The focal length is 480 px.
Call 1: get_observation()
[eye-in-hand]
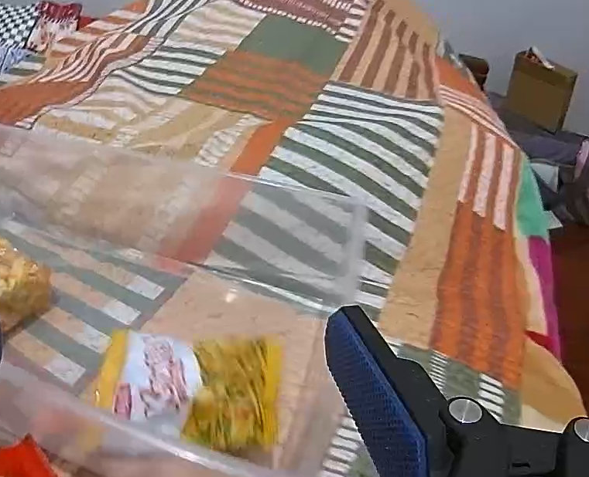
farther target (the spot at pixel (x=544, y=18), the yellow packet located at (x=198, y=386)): The spot at pixel (x=544, y=18).
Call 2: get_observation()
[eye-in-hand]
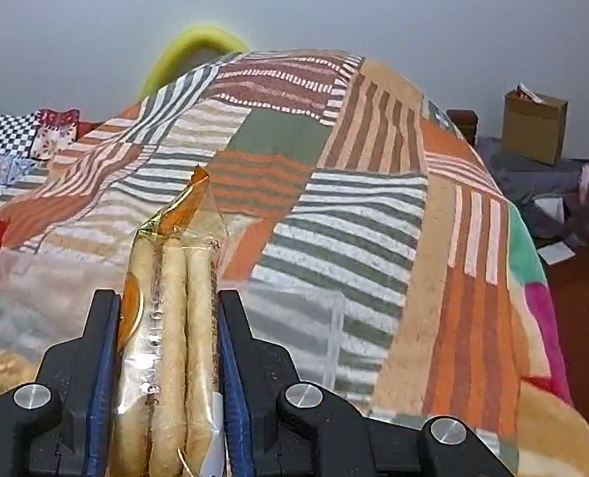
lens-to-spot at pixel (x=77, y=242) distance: 0.383 metres.
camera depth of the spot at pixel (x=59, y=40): 1.422 metres.
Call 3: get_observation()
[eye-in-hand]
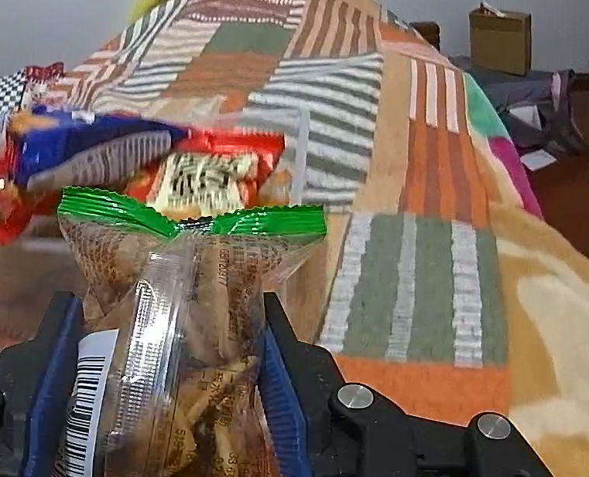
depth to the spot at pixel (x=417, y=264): 0.277 metres.
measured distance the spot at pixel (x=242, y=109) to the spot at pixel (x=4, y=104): 0.830 metres.
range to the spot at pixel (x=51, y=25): 1.438 metres.
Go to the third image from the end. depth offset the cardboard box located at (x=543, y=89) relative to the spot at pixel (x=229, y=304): 0.944 metres.
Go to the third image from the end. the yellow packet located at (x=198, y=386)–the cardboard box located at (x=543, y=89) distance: 1.372 metres.
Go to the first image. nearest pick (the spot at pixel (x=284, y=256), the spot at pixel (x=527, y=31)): The spot at pixel (x=284, y=256).
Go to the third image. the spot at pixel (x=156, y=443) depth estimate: 0.075 metres.
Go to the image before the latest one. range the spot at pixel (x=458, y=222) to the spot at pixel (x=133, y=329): 0.395 metres.
